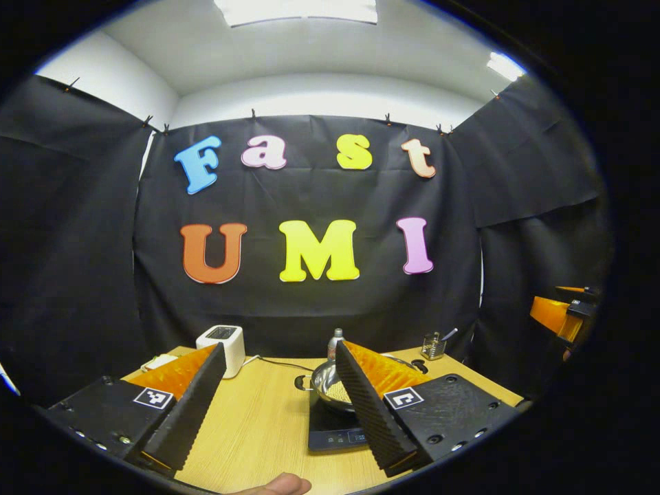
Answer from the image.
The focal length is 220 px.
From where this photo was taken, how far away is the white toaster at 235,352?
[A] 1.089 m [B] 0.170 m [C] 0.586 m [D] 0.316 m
C
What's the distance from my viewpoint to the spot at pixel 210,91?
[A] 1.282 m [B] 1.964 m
A
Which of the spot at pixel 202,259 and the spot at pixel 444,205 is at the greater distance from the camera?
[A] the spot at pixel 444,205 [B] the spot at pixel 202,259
A
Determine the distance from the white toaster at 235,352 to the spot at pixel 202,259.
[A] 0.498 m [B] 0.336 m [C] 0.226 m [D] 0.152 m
A
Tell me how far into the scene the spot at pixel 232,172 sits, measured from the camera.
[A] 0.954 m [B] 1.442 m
A
